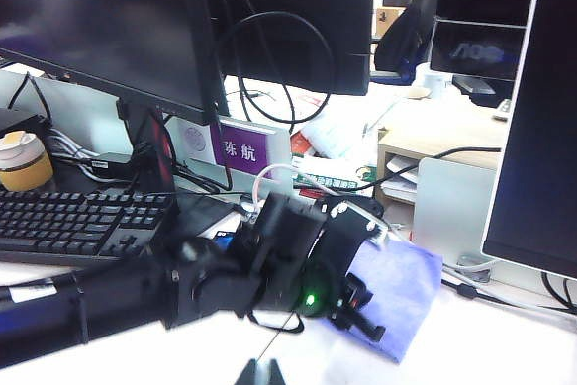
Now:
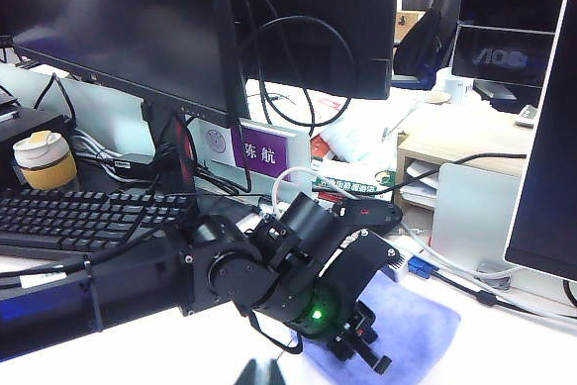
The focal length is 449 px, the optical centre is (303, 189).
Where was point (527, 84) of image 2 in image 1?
[504, 78]
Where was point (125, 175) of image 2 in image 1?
[102, 175]
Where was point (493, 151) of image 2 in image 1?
[471, 146]
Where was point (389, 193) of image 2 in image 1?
[370, 188]
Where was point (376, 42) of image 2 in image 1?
[354, 37]
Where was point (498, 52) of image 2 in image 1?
[475, 47]
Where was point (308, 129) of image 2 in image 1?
[288, 125]
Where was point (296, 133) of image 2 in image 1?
[276, 130]
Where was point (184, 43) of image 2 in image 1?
[158, 39]
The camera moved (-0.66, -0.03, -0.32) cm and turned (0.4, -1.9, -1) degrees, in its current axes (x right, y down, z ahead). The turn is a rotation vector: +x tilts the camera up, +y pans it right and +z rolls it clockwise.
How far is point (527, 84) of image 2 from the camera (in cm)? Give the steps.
In image 1: (504, 78)
Lens distortion: small
With the camera's turn undone = (504, 78) rotated by (-0.4, 1.9, 1) degrees = (524, 83)
Shift in x = 524 - 527 = -3 px, too small to triangulate
Depth ≈ 64.1 cm
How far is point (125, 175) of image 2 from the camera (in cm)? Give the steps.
In image 1: (102, 175)
Lens distortion: small
With the camera's turn undone = (102, 175) rotated by (-0.4, 1.9, 1) degrees = (120, 175)
Shift in x = 120 - 125 = -5 px, too small to triangulate
Depth ≈ 86.1 cm
